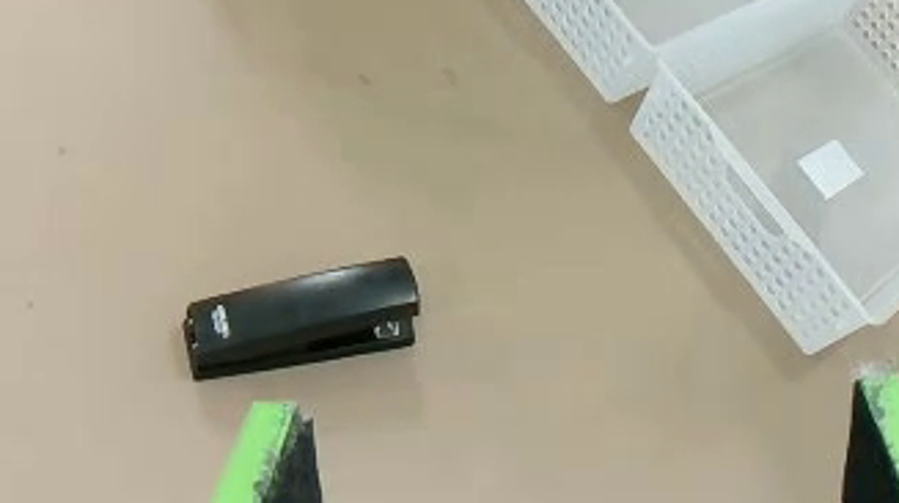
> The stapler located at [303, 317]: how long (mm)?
about 117 millimeters
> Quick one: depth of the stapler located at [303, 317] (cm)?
about 46.4 centimeters
